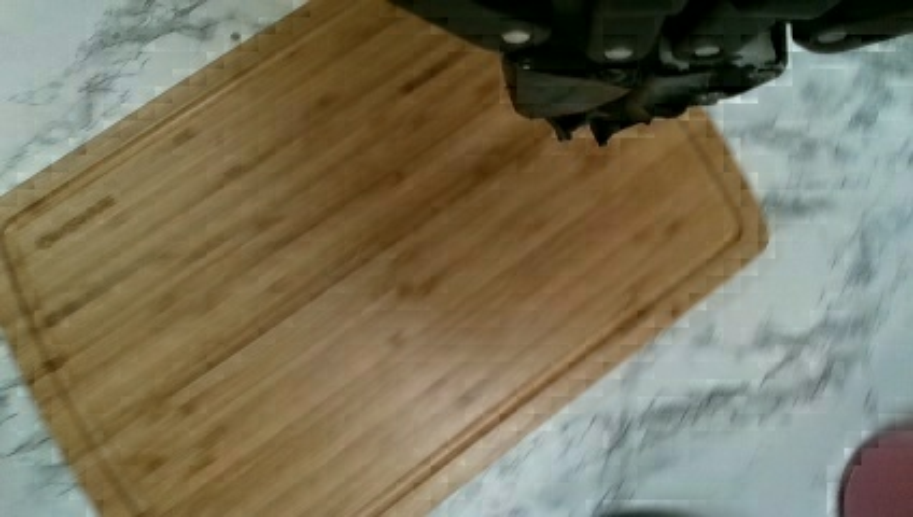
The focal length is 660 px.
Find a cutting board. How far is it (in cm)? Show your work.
Location: (356, 291)
Opposite edges: (235, 50), (494, 457)
Apparent size = √((494 - 235)² + (457 - 50)²) = 482 px
Actual size ≈ 29.6 cm
Distance from the camera = focal length · actual size / apparent size = 660 · 29.6 / 482 = 40.5 cm
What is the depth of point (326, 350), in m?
0.384
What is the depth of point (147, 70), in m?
0.428
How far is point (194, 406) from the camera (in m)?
0.376
